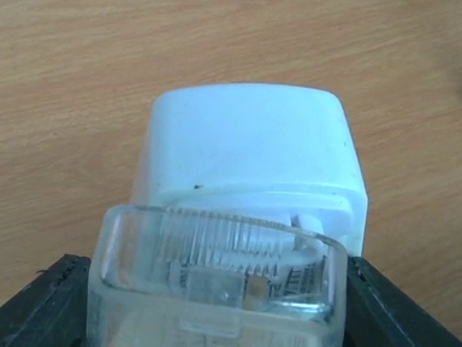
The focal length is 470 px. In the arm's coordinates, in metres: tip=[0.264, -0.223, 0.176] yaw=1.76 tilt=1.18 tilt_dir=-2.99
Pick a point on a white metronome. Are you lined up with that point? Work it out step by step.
White metronome: pixel (250, 148)
Spot straight below the gripper: (213, 285)
Error right in the image ≈ 0.005 m
Error up in the image ≈ 0.015 m
Image right, in the arm's axes = (cos(yaw), sin(yaw)) = (cos(1.76), sin(1.76)) = (-0.188, 0.982)
Image up, in the arm's axes = (-sin(yaw), cos(yaw)) = (-0.982, -0.188)
Move = error right × image right + error up × image up = 0.005 × (-0.188, 0.982) + 0.015 × (-0.982, -0.188) = (-0.016, 0.002) m
Goal = tip + move = (0.264, -0.223) + (-0.016, 0.002) = (0.248, -0.221) m
Distance to move = √((-0.016)² + 0.002²) = 0.016 m
Lined up (within 0.02 m)? 0.016 < 0.02, so yes
